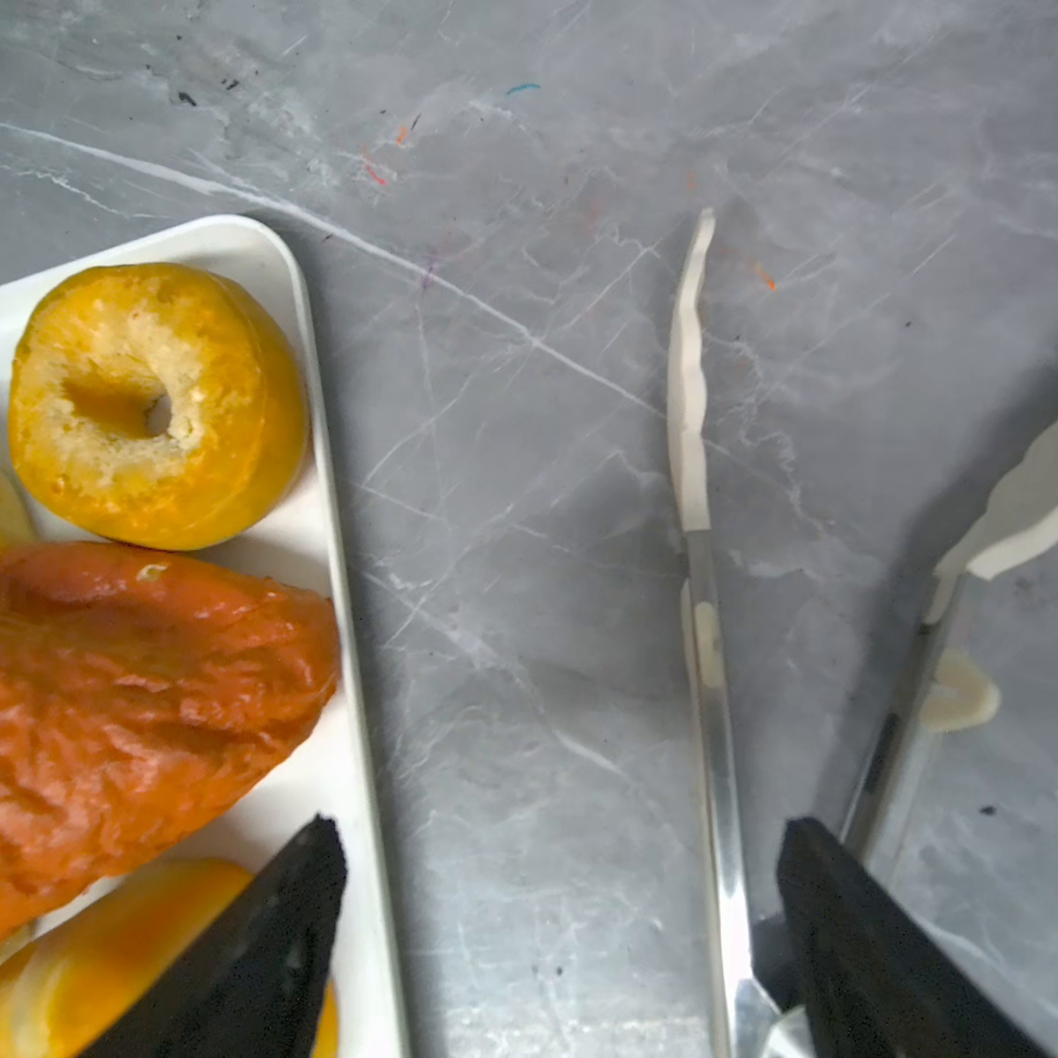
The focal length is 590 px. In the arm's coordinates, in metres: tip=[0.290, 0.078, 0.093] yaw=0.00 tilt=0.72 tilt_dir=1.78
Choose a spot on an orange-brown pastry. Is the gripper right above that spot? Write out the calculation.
Orange-brown pastry: pixel (139, 336)
Spot straight below the gripper: (602, 764)
Gap right in the picture ≈ -0.136 m
Gap up in the picture ≈ 0.119 m
Picture right, in the arm's axes = (cos(yaw), sin(yaw)) = (cos(0.00), sin(0.00)) = (1.000, 0.000)
Picture up, in the arm's axes = (-sin(yaw), cos(yaw)) = (0.000, 1.000)
Move = gap right × picture right + gap up × picture up = -0.136 × (1.000, 0.000) + 0.119 × (0.000, 1.000) = (-0.136, 0.119) m
New position = tip + move = (0.290, 0.078) + (-0.136, 0.119) = (0.154, 0.197) m
Distance to move = √((-0.136)² + 0.119²) = 0.181 m
Lined up (within 0.02 m)? 0.181 ≥ 0.02, so no
